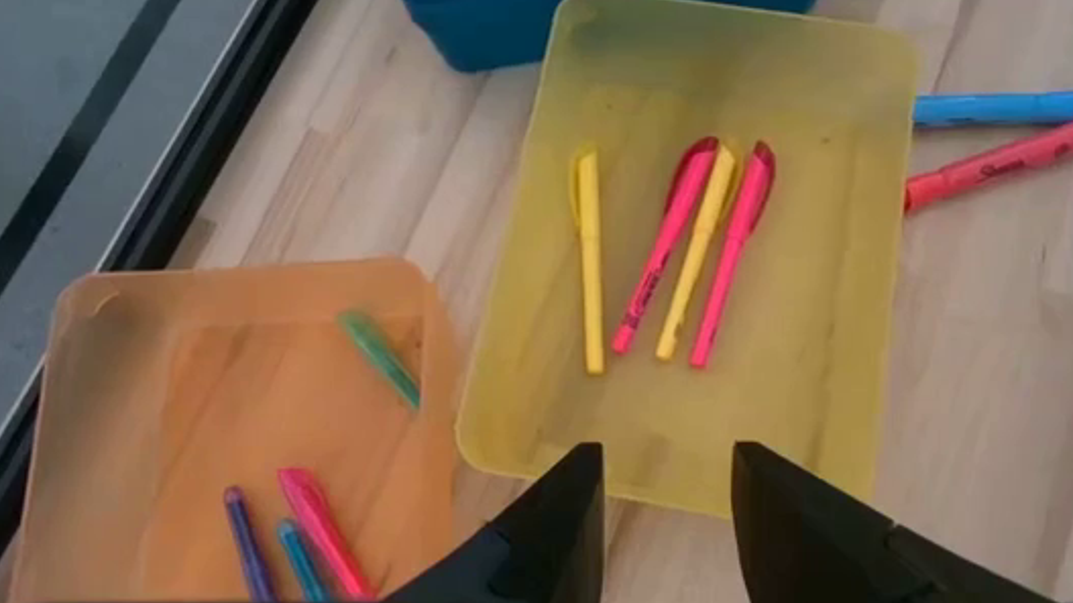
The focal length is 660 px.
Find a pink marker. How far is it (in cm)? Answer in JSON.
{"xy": [758, 182], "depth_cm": 37.5}
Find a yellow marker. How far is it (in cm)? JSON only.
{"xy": [587, 212], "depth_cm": 37.8}
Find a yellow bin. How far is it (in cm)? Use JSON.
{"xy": [672, 72], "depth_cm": 40.2}
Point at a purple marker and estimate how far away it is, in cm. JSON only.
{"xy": [243, 530], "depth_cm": 34.9}
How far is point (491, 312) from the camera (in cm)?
33.2
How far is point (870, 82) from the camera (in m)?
0.372
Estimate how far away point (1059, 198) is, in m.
0.377
